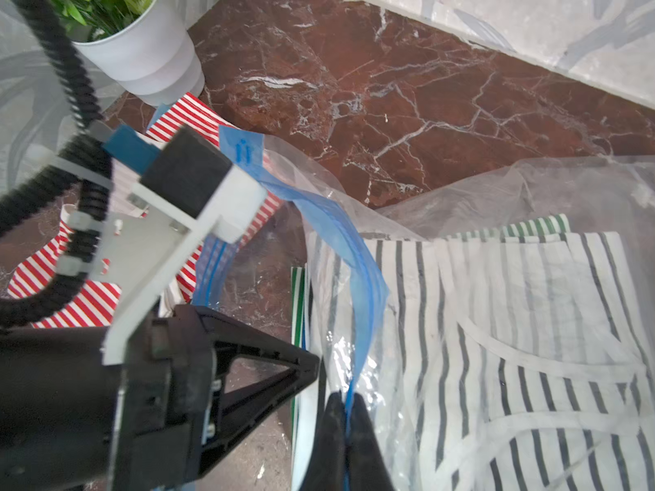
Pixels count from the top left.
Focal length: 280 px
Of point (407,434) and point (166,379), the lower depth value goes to point (166,379).
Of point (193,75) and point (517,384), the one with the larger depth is point (193,75).
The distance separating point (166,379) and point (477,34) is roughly 49.9 cm.
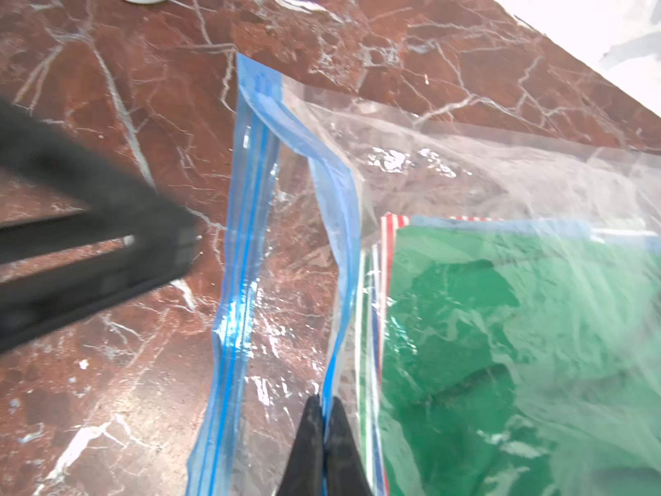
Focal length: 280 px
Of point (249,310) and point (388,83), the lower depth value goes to point (249,310).
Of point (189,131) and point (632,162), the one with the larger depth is point (632,162).
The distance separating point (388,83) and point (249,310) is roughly 25.9 cm.
